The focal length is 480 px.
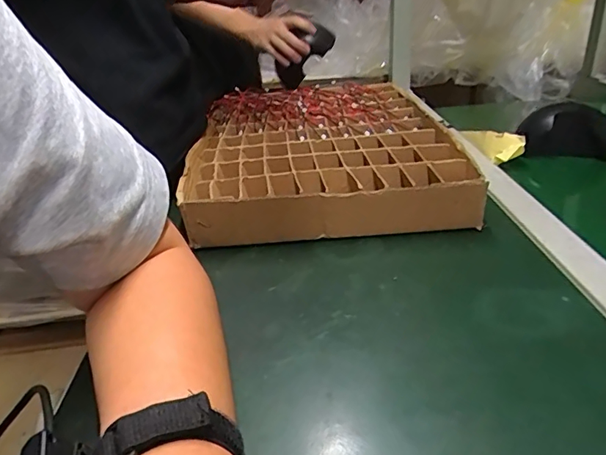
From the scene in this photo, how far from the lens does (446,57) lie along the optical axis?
1.03 m

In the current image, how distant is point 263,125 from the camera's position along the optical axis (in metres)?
0.69

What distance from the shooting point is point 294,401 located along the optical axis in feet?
1.01

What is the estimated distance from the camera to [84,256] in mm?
286

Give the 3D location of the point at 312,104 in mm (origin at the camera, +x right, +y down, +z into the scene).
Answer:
(15, -198, 772)

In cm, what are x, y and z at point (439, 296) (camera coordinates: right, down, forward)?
(11.3, 5.7, 39.6)

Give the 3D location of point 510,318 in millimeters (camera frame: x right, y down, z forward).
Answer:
(155, 68, 357)

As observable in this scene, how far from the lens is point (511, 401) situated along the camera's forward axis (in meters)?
0.29

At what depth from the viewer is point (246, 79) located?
3.814ft

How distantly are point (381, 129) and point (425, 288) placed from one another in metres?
0.28

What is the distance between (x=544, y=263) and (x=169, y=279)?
318 mm

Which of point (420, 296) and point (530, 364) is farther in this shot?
point (420, 296)

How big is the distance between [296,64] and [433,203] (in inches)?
19.19

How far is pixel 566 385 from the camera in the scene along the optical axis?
0.30 m

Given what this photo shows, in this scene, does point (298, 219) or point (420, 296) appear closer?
point (420, 296)

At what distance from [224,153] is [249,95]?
0.25m

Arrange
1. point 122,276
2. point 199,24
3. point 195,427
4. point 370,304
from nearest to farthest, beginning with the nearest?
point 195,427 → point 122,276 → point 370,304 → point 199,24

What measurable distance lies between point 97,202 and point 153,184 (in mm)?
65

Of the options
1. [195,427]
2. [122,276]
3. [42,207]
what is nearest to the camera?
[195,427]

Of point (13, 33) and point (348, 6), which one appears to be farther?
point (348, 6)

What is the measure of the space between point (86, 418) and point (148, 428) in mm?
124

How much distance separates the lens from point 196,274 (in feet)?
1.10

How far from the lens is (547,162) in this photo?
64.3cm
